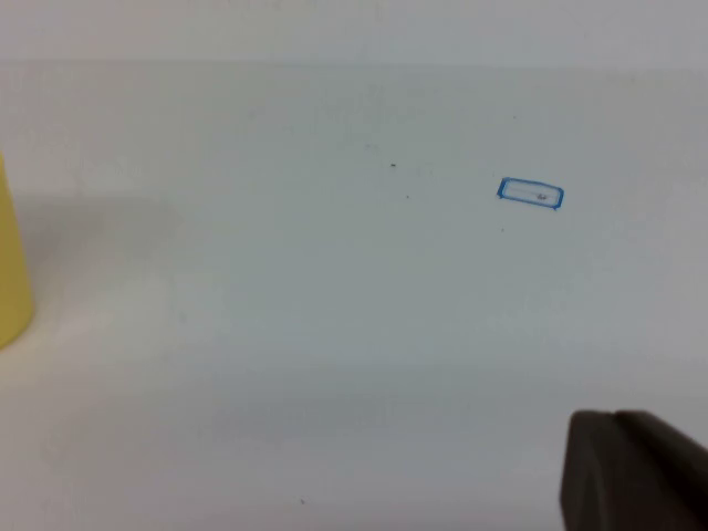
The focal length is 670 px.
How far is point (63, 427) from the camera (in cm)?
27.3
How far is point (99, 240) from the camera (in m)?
0.355
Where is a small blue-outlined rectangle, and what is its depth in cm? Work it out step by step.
Location: (532, 193)
Opposite edges: (500, 185), (562, 199)
Apparent size = √((562 − 500)² + (199 − 185)²) = 64 px
True size ≈ 3.7 cm
Depth = focal length × true size ÷ apparent size = 670 × 3.7 ÷ 64 = 38.7 cm
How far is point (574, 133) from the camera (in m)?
0.445
